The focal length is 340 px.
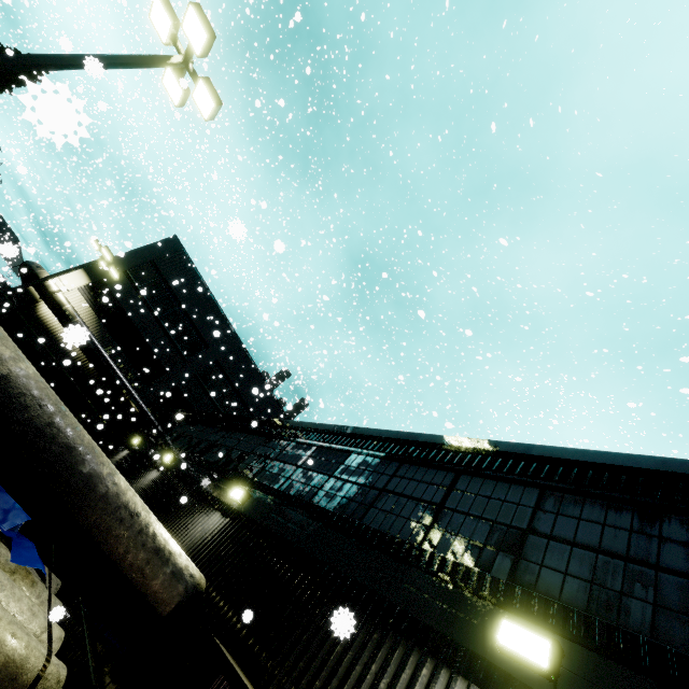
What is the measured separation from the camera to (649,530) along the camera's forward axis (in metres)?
3.62

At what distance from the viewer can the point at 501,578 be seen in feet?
12.7

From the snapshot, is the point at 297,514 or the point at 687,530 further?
the point at 297,514

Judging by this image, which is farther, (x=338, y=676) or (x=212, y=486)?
(x=212, y=486)

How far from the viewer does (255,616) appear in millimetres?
4785

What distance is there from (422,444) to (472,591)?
277cm

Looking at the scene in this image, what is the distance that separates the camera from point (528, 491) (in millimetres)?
4695

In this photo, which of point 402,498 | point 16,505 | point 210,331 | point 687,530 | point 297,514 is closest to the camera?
point 687,530

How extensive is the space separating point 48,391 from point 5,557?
4150mm

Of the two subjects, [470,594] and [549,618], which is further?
[470,594]

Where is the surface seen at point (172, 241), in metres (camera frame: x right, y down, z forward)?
(-12.06, -7.22, 24.19)

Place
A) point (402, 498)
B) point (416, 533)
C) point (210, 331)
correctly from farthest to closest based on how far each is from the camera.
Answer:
point (210, 331)
point (402, 498)
point (416, 533)

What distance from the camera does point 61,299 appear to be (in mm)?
18891

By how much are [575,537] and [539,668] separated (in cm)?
150

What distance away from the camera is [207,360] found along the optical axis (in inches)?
976

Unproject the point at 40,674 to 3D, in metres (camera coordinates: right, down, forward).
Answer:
(-4.27, 4.64, 4.84)

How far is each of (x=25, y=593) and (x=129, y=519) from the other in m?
2.98

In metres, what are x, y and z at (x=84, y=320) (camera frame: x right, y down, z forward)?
(-15.55, -1.45, 20.61)

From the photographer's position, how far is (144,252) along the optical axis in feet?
75.3

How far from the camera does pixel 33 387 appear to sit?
15.2 ft

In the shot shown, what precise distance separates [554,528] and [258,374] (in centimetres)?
2518

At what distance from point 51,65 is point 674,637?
11.8m

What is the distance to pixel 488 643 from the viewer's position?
3.29m
